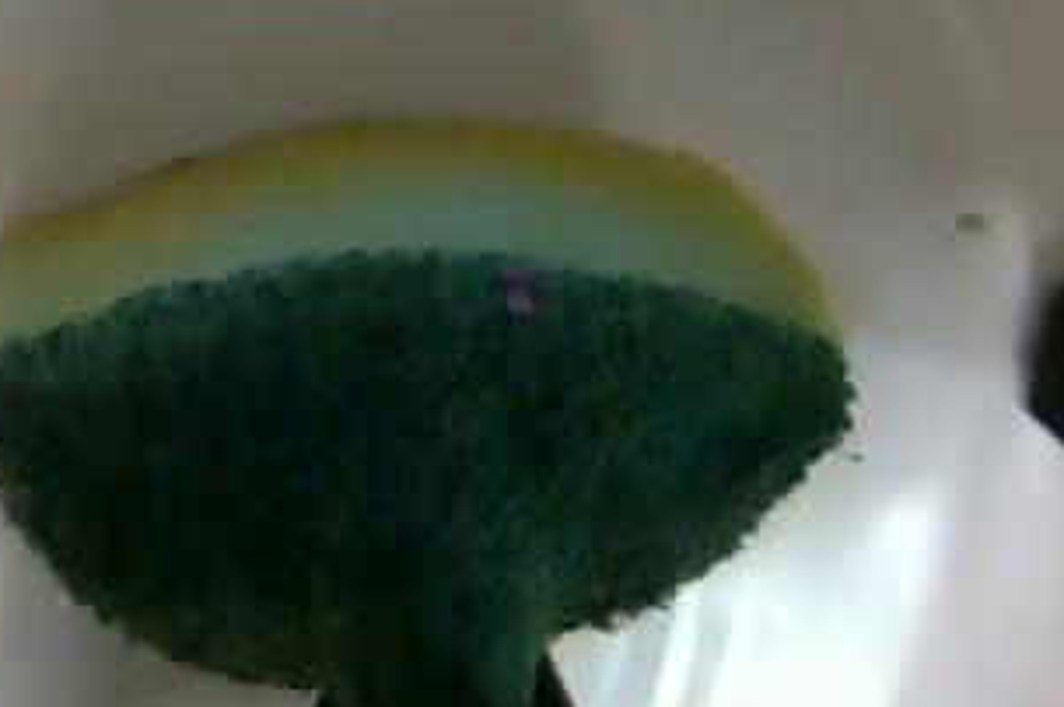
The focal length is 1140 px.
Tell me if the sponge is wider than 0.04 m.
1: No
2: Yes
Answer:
2
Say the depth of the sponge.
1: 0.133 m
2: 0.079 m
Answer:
2
